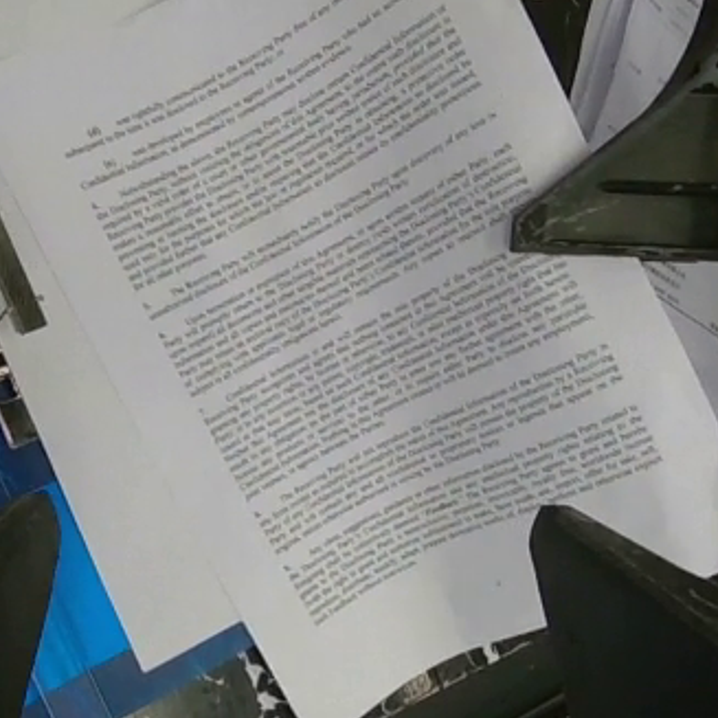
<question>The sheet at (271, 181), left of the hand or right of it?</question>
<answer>Left.</answer>
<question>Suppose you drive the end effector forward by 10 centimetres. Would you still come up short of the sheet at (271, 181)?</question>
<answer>Yes.</answer>
